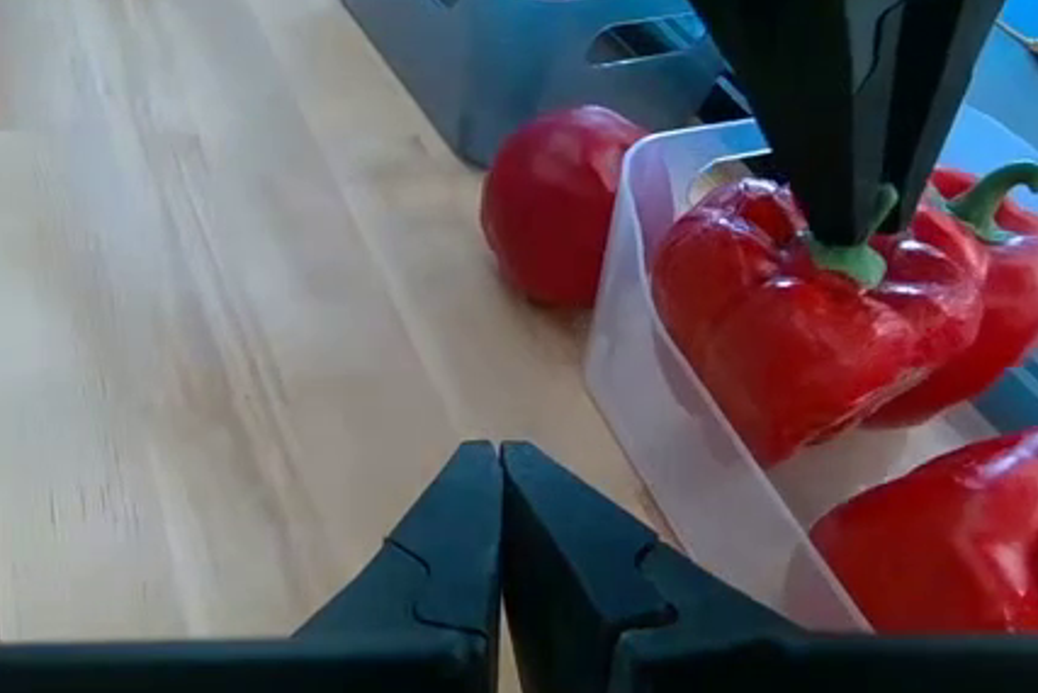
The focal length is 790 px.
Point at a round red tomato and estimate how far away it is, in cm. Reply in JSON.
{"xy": [553, 181], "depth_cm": 25.5}
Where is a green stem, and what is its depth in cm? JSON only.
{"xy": [973, 205], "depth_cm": 21.2}
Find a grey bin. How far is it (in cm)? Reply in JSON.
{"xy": [509, 10], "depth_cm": 27.3}
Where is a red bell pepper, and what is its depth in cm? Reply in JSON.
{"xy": [1007, 543], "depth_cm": 15.3}
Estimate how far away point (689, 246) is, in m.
0.206
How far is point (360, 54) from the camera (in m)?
0.383
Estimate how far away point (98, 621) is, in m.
0.202
